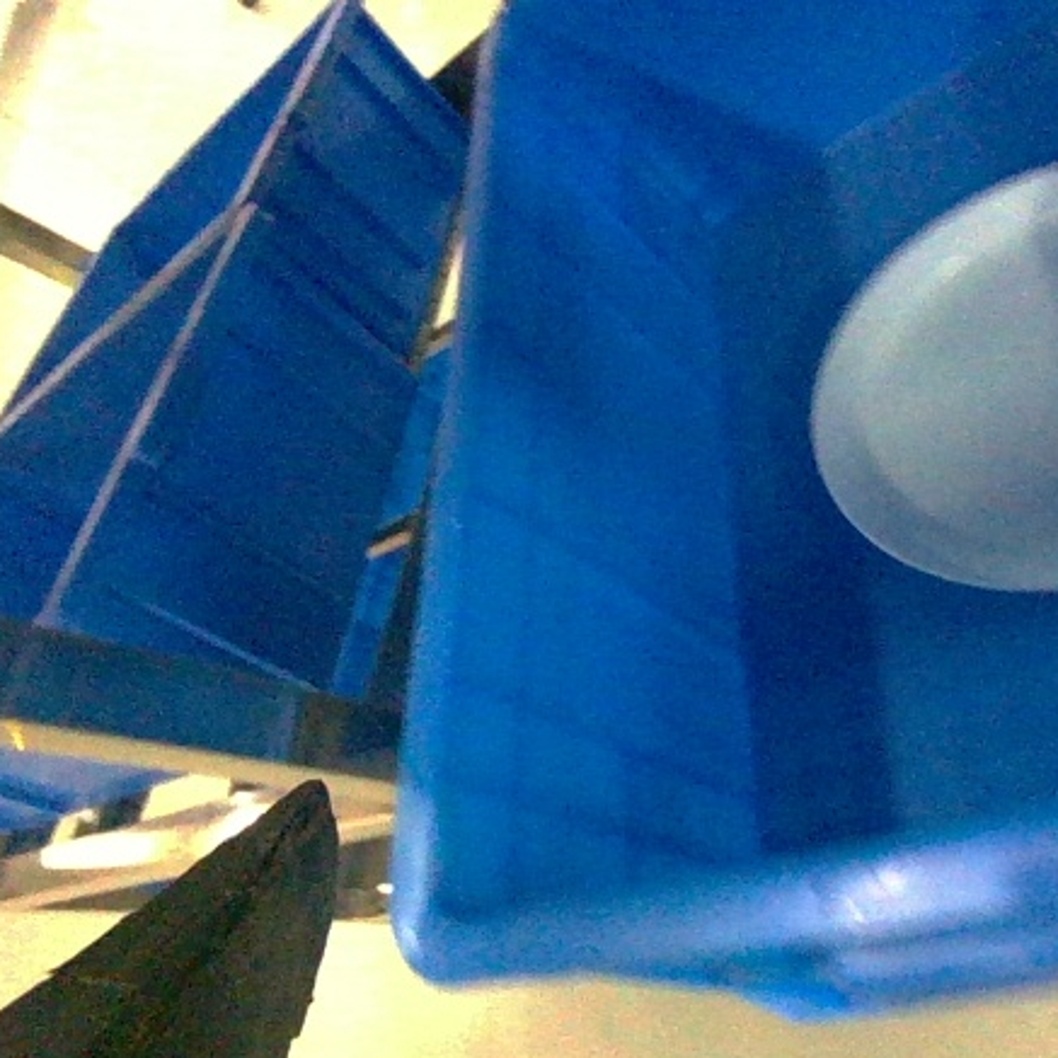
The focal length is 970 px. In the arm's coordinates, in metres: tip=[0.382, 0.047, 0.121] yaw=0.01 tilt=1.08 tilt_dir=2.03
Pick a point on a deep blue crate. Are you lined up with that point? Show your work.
Deep blue crate: at (657, 630)
Spot straight below the gripper: (1021, 893)
Gap right in the image ≈ -0.152 m
Gap up in the image ≈ 0.109 m
Image right, in the arm's axes = (cos(yaw), sin(yaw)) = (cos(0.01), sin(0.01)) = (1.000, 0.010)
Image up, in the arm's axes = (-sin(yaw), cos(yaw)) = (-0.010, 1.000)
Move = gap right × image right + gap up × image up = -0.152 × (1.000, 0.010) + 0.109 × (-0.010, 1.000) = (-0.153, 0.107) m
New position = tip + move = (0.382, 0.047) + (-0.153, 0.107) = (0.229, 0.154) m
Distance to move = √((-0.153)² + 0.107²) = 0.187 m
Lined up (within 0.02 m)? 0.187 ≥ 0.02, so no
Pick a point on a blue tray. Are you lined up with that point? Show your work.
Blue tray: at (587, 582)
Spot straight below the gripper: (1021, 893)
Gap right in the image ≈ -0.152 m
Gap up in the image ≈ 0.115 m
Image right, in the arm's axes = (cos(yaw), sin(yaw)) = (cos(0.01), sin(0.01)) = (1.000, 0.010)
Image up, in the arm's axes = (-sin(yaw), cos(yaw)) = (-0.010, 1.000)
Move = gap right × image right + gap up × image up = -0.152 × (1.000, 0.010) + 0.115 × (-0.010, 1.000) = (-0.153, 0.113) m
New position = tip + move = (0.382, 0.047) + (-0.153, 0.113) = (0.229, 0.160) m
Distance to move = √((-0.153)² + 0.113²) = 0.190 m
Lined up (within 0.02 m)? 0.190 ≥ 0.02, so no
